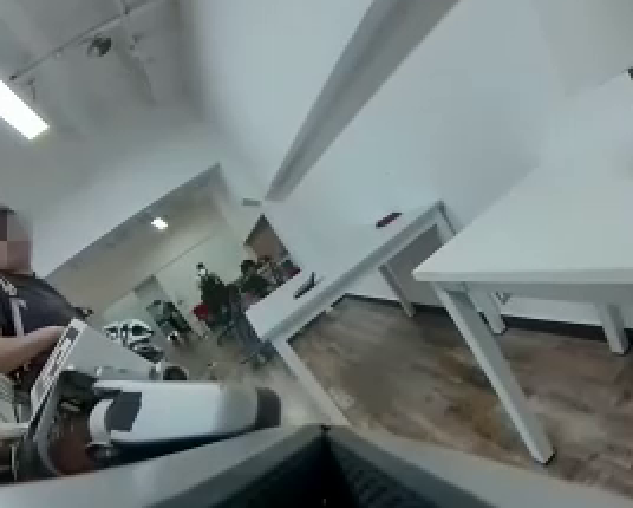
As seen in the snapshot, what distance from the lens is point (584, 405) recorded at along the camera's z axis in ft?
3.124

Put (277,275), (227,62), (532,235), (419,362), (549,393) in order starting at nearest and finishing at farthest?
(532,235), (549,393), (419,362), (227,62), (277,275)

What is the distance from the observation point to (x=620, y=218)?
1.425ft

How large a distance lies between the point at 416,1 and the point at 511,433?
59.28 inches

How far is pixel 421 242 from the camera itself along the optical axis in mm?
1857

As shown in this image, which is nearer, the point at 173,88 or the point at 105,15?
the point at 105,15

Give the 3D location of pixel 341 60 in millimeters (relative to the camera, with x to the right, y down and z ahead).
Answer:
(95, -774, 1319)

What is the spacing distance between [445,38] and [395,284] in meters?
1.707

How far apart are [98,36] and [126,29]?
245mm

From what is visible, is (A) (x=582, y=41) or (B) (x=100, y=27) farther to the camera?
(B) (x=100, y=27)

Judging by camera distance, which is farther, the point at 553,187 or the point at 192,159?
the point at 192,159

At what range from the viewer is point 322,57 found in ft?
4.524

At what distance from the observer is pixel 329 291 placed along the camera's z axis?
1395 millimetres

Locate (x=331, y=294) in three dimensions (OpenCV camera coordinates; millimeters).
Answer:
(61, 159, 1401)

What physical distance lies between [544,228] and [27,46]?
3.150 m

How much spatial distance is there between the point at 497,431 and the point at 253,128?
2501 mm

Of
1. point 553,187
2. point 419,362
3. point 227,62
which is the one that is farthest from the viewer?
point 227,62

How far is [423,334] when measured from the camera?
213.6cm

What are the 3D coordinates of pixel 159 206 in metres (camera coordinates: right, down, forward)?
(-1.736, -0.522, 3.755)

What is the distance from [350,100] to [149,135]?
2.819 metres

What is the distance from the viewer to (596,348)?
1.109m

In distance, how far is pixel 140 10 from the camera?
2.214m

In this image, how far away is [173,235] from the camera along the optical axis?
4.520 meters
